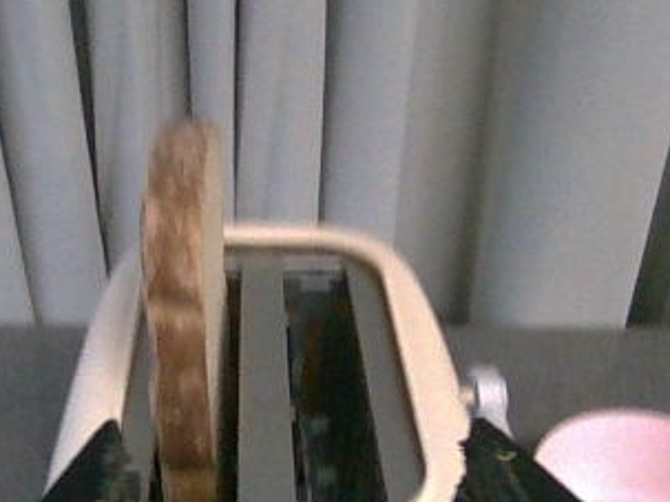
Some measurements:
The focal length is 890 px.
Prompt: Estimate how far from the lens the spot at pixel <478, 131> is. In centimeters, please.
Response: 59 centimeters

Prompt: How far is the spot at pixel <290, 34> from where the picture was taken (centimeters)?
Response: 48 centimeters

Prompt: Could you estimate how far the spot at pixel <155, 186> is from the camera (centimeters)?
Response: 26 centimeters

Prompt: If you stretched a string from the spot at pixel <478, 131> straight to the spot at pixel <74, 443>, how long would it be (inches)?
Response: 15 inches

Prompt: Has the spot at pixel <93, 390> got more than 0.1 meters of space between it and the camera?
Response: yes

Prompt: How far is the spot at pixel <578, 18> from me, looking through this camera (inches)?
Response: 20 inches

